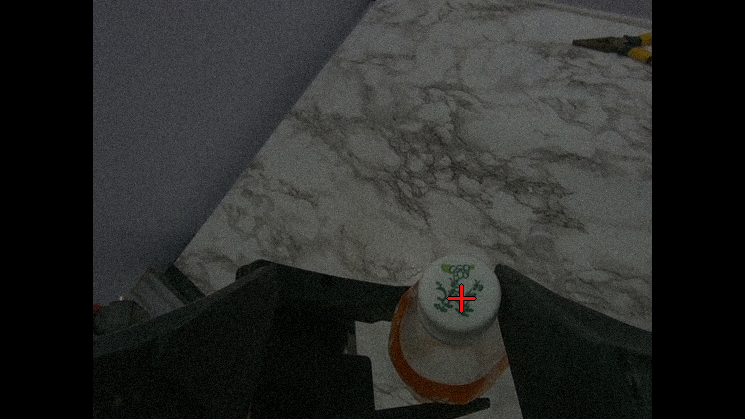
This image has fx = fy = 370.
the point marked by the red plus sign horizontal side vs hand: right
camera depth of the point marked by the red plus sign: 0.127 m
